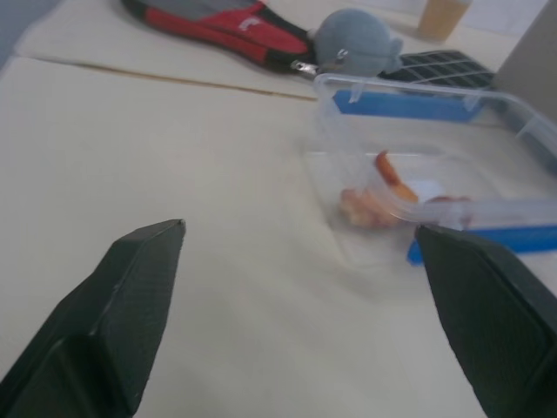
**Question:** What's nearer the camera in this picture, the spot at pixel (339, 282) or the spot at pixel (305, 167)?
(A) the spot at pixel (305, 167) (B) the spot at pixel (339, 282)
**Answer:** B

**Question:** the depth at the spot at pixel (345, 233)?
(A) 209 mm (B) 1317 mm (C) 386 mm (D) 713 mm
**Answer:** A

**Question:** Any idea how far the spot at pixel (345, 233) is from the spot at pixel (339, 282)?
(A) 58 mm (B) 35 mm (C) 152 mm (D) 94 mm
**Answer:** B

